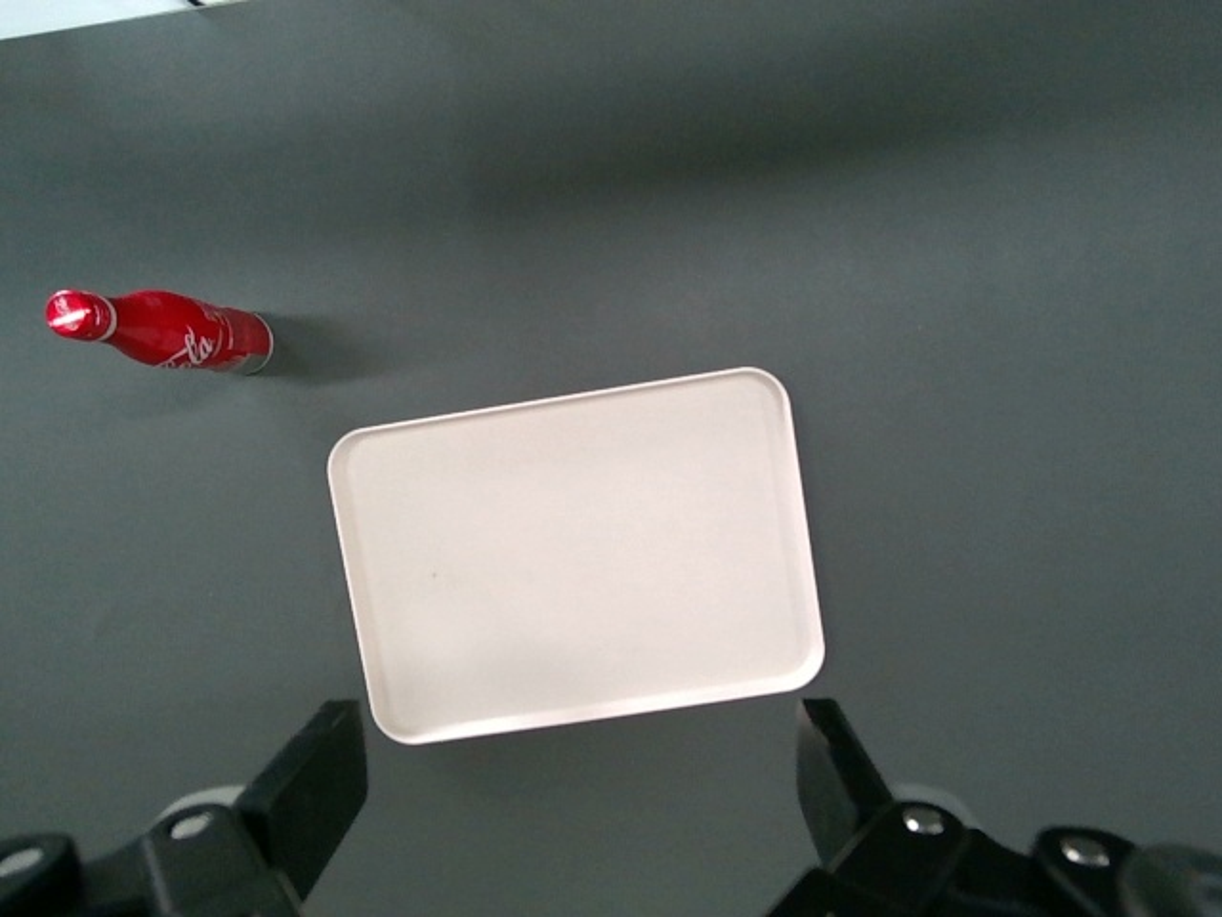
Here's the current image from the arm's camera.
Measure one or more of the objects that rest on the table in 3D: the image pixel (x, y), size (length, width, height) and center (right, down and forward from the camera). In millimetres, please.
1. red bottle: [151, 327]; [52, 47, 170]; [-297, -87, 511] mm

